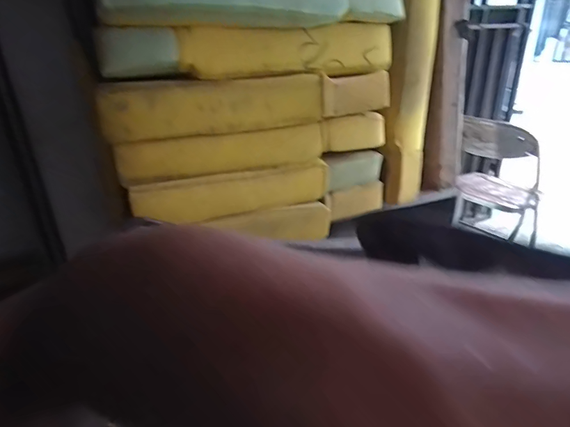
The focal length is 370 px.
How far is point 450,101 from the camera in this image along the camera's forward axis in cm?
116.8

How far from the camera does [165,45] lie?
818 millimetres

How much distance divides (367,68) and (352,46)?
85mm

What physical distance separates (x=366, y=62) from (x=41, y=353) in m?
1.055

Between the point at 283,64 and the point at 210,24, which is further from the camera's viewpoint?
the point at 283,64

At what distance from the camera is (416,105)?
45.16 inches

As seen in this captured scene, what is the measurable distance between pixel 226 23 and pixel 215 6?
0.040 meters

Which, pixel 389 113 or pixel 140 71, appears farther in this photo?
pixel 389 113

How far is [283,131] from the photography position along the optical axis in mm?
1011

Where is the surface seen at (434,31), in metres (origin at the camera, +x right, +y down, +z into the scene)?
(0.430, -0.526, 1.079)

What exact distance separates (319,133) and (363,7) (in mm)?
332

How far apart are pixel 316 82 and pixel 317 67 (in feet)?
0.122

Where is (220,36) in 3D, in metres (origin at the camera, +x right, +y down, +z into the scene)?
(-0.148, -0.406, 0.857)

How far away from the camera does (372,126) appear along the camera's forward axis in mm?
1088

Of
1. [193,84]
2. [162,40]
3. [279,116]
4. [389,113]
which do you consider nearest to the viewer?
[162,40]

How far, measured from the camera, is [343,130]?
1065mm

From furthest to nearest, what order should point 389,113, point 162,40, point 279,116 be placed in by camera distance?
point 389,113, point 279,116, point 162,40

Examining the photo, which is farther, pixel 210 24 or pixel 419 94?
pixel 419 94

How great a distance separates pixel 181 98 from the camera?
88.7 cm

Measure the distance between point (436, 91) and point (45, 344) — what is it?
1.238 metres

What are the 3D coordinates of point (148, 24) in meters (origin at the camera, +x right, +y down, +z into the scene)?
(-0.280, -0.388, 0.768)

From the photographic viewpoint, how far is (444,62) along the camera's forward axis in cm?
113.2

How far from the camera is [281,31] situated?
910 millimetres
